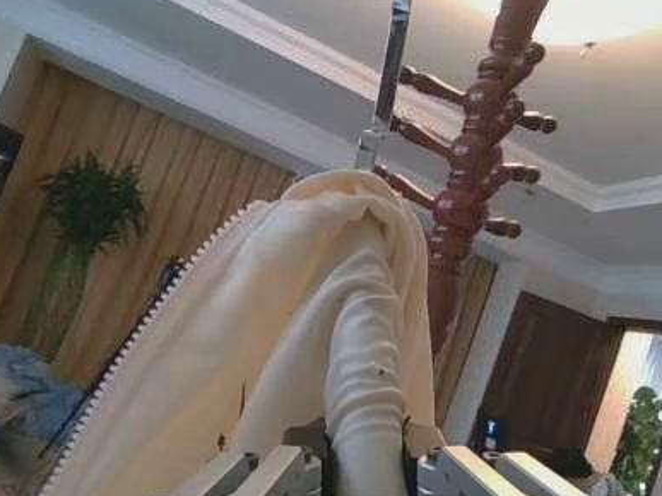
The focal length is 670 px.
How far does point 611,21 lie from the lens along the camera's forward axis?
2185mm

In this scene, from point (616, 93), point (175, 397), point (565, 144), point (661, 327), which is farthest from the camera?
point (661, 327)

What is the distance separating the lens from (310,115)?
14.344 feet

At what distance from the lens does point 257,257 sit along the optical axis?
0.23 metres

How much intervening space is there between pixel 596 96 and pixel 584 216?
1329mm

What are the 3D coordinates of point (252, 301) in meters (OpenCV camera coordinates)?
(-0.026, 0.018, 0.221)

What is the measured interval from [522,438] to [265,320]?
190.88 inches

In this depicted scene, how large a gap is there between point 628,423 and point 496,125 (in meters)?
4.15

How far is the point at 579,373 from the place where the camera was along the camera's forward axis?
4889 millimetres

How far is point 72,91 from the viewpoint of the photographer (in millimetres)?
4815

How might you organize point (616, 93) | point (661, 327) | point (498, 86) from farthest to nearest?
point (661, 327), point (616, 93), point (498, 86)

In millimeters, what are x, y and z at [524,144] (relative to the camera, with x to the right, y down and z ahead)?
(1103, -588, 3871)

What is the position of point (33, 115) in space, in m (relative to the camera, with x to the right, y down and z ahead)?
(-2.076, -0.923, 4.700)

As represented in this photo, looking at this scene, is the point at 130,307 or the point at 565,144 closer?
the point at 565,144

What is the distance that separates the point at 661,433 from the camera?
4135 millimetres

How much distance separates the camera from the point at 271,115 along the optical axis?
14.934ft

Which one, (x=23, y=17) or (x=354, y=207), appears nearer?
(x=354, y=207)

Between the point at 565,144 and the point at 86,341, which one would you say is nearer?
the point at 565,144

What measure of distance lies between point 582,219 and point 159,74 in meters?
2.85

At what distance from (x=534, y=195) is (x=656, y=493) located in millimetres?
1939

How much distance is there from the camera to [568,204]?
4.12 m

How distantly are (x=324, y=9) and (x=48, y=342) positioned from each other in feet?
9.44

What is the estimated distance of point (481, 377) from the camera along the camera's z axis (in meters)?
4.89
